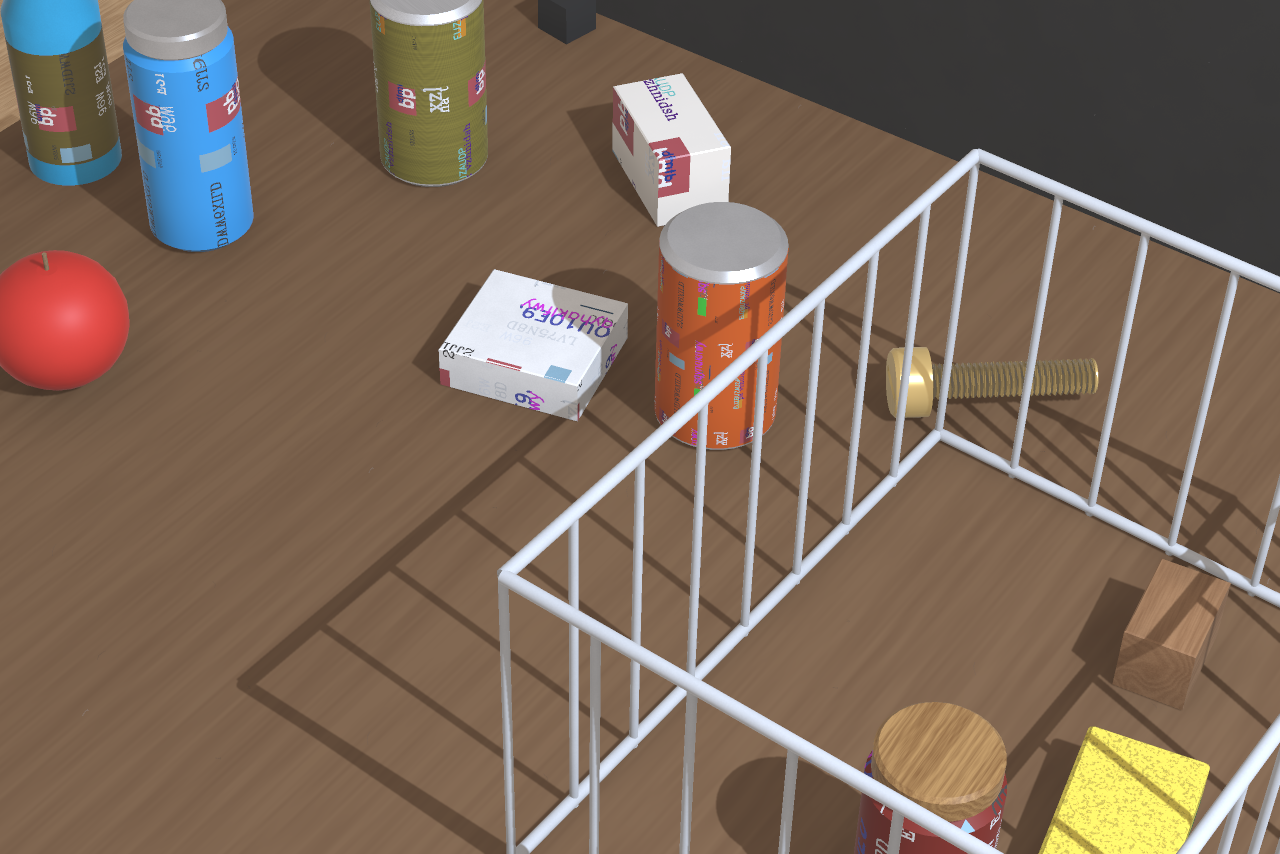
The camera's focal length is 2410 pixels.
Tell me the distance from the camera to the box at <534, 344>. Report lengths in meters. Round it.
1.3 meters

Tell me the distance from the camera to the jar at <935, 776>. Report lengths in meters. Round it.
1.0 meters

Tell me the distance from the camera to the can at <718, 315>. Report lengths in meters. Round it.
1.2 meters

